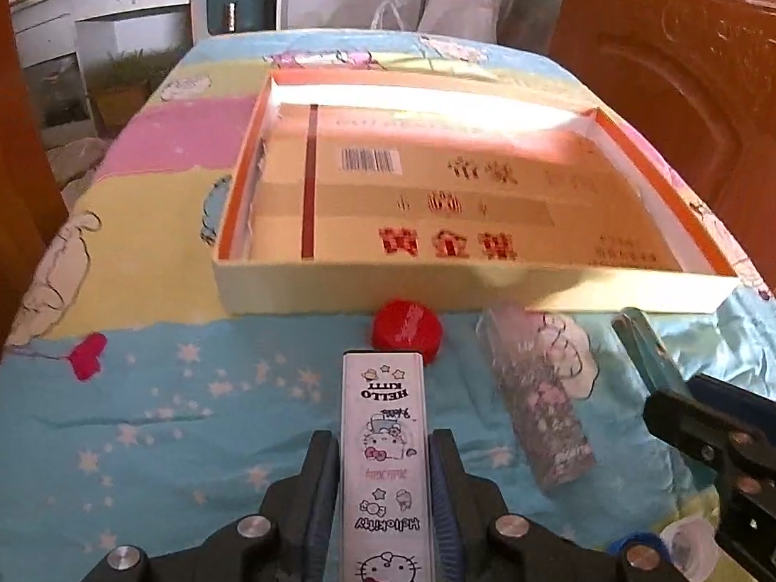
What's the floral lighter @ x=538, y=395's width, in centimetres? Leave out the unit. 2.5
Distance of the white Hello Kitty lighter @ x=384, y=475 relative to the floral lighter @ x=538, y=395, in centimetres? Leave out the unit. 7.8
Checking: how far is the red bottle cap @ x=408, y=328 from the shallow orange-rimmed cardboard tray @ x=459, y=288, in centimetres? Leave out the unit. 3.0
Which is nearer to the camera, would you say: the shallow orange-rimmed cardboard tray @ x=459, y=288 or the floral lighter @ x=538, y=395? floral lighter
